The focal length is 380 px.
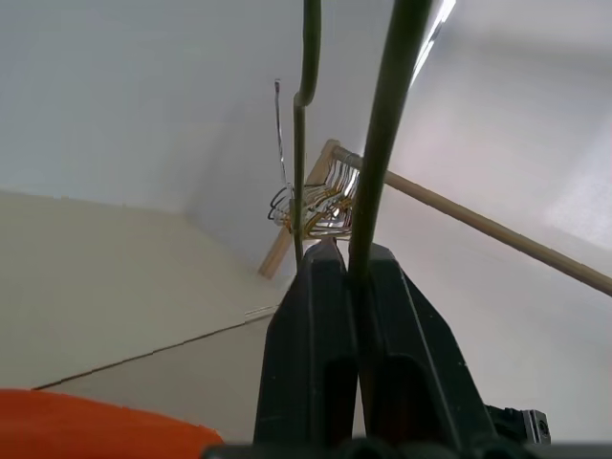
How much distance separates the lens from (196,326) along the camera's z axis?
48.2 centimetres

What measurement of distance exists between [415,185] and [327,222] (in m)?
0.192

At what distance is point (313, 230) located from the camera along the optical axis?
2.428 feet

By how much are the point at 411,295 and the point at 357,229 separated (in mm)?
16

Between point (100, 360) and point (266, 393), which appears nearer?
point (266, 393)

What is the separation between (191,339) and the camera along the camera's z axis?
451mm

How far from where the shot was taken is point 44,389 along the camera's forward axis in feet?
0.929

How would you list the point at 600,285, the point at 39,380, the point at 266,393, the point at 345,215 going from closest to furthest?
1. the point at 266,393
2. the point at 39,380
3. the point at 600,285
4. the point at 345,215

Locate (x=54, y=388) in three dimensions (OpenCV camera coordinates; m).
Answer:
(-0.195, 0.124, 0.288)

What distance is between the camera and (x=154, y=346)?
401mm

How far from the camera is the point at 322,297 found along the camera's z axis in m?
0.068

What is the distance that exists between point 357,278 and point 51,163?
673 millimetres

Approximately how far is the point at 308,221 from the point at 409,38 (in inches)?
25.18

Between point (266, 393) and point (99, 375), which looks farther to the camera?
point (99, 375)

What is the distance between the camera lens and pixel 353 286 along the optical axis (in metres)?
0.074

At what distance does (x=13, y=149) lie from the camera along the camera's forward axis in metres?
0.537

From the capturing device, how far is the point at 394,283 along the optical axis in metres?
0.070

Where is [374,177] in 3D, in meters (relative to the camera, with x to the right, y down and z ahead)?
(0.012, -0.009, 0.065)

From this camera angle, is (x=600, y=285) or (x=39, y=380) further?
(x=600, y=285)

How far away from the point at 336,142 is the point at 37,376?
65.9 centimetres

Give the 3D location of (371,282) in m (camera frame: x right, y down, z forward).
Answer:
(0.012, 0.010, 0.071)

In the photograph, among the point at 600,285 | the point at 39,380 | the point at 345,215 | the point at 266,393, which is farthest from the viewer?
the point at 345,215
